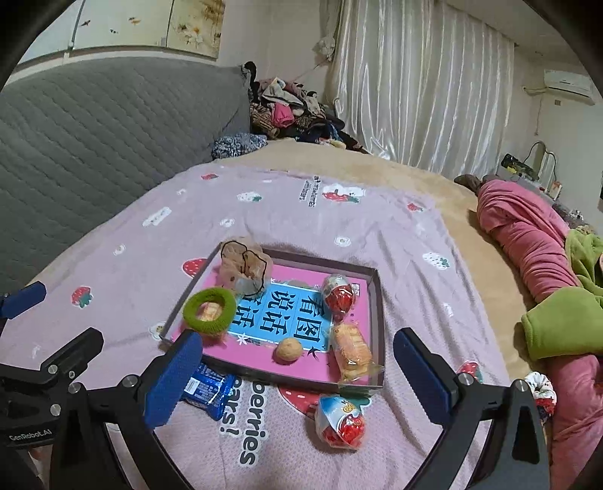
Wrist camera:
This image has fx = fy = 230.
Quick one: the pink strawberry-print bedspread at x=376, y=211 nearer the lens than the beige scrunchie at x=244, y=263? no
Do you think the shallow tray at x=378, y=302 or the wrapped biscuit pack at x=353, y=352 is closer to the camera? the wrapped biscuit pack
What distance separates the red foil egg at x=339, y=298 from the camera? 13.0 inches
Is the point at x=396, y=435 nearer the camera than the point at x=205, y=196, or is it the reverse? the point at x=396, y=435
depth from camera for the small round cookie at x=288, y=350 10.9 inches
